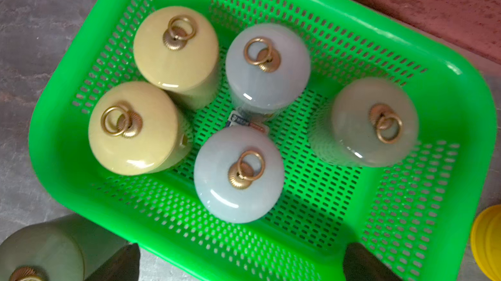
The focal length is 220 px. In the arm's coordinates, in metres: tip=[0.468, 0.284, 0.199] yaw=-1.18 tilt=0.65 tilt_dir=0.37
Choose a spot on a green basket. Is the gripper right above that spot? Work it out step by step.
Green basket: at (234, 269)
Spot straight below the gripper: (237, 219)
Error right in the image ≈ -0.001 m
Error up in the image ≈ -0.037 m
Image right, in the arm's axes = (cos(yaw), sin(yaw)) = (cos(-1.18), sin(-1.18)) = (0.381, -0.925)
Image up, in the arm's axes = (-sin(yaw), cos(yaw)) = (0.925, 0.381)
Move = error right * image right + error up * image up = -0.001 * (0.381, -0.925) + (-0.037) * (0.925, 0.381) = (-0.035, -0.013) m
New position = tip + move = (0.468, 0.284) + (-0.035, -0.013) = (0.433, 0.271) m
Length of the move = sqrt((-0.035)^2 + (-0.013)^2) = 0.037 m
Lined up (within 0.02 m)? 0.037 >= 0.02, so no
